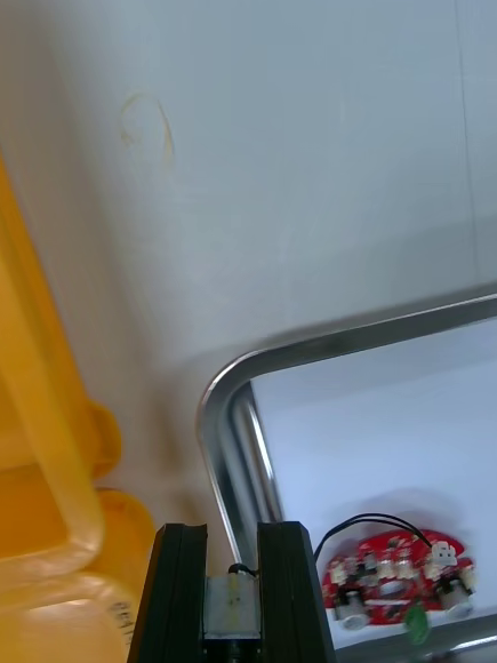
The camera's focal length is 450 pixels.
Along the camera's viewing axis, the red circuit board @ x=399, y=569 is 261 millimeters out.
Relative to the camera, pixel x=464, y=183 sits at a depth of 214 millimeters.
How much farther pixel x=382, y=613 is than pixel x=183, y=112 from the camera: 88 millimeters.
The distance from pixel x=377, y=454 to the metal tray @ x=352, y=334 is 89 millimeters.
